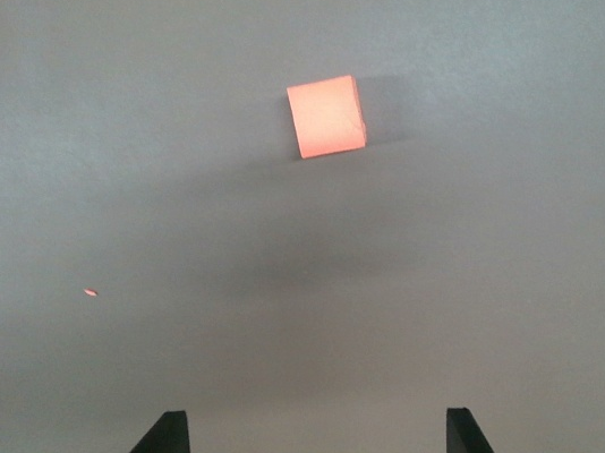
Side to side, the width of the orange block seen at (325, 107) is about 6.0cm.
